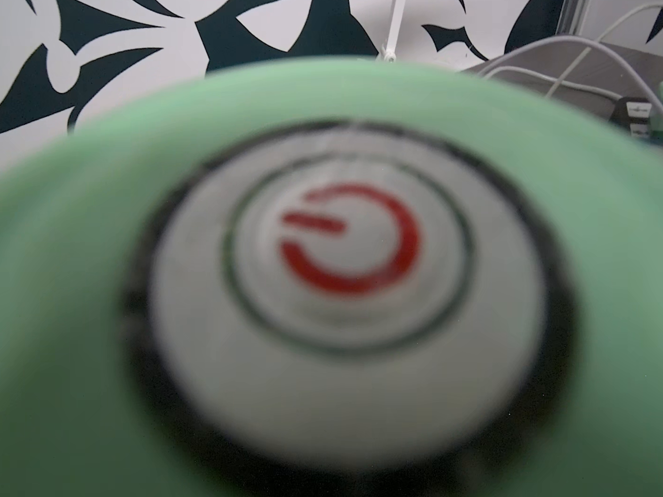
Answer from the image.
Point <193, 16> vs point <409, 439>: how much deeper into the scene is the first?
13.5 inches
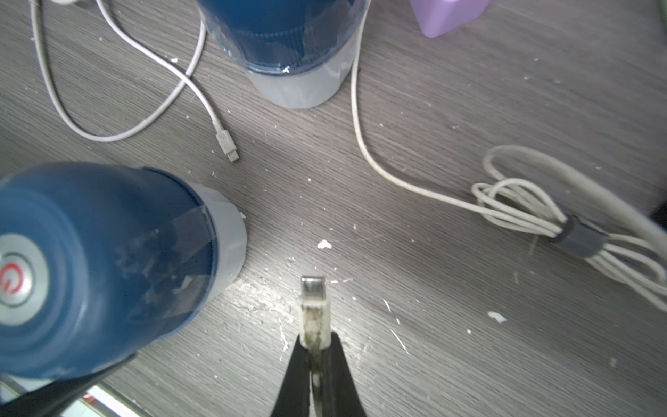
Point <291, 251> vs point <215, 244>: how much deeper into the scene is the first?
1.9 inches
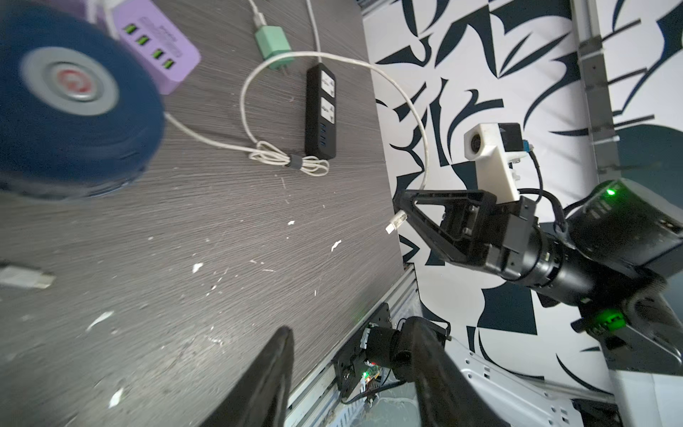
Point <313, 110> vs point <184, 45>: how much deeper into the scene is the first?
6.8 inches
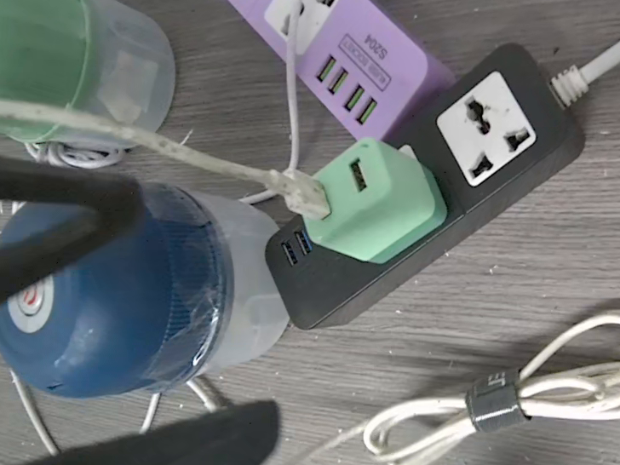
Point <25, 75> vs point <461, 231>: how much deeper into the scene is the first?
3.4 inches
